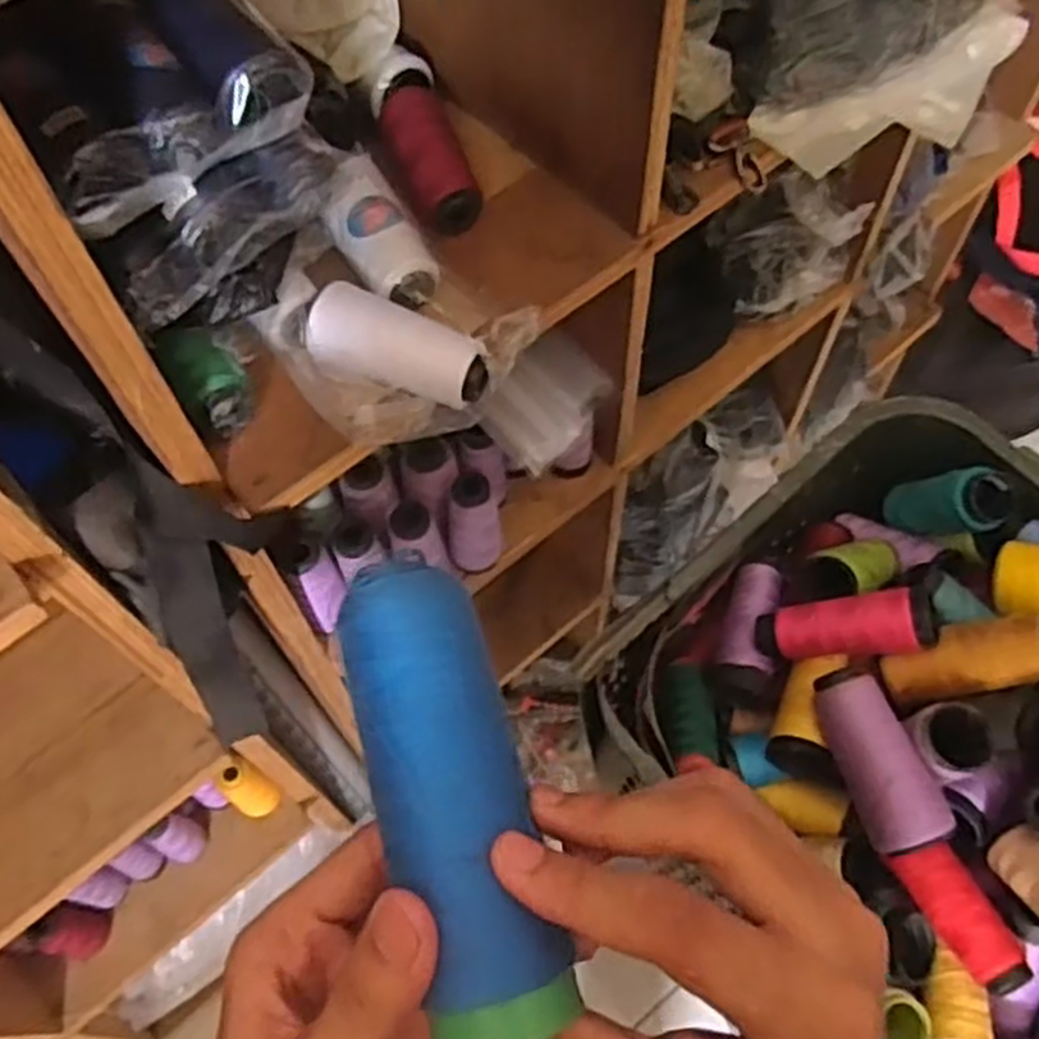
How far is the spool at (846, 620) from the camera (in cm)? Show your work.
Edge pixels: (757, 644), (931, 615)
True size ≈ 12.3 cm
Size in pixels = √((931 − 757)² + (644 − 615)²) = 176 px
Focal length ≈ 930 px
Distance = focal length × true size / size in pixels = 930 × 12.3 / 176 = 65.0 cm
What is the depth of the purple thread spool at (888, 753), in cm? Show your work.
Edge pixels: (840, 670), (921, 848)
True size ≈ 12.9 cm
Size in pixels = √((921 − 840)² + (848 − 670)²) = 196 px
Distance = focal length × true size / size in pixels = 930 × 12.9 / 196 = 61.2 cm
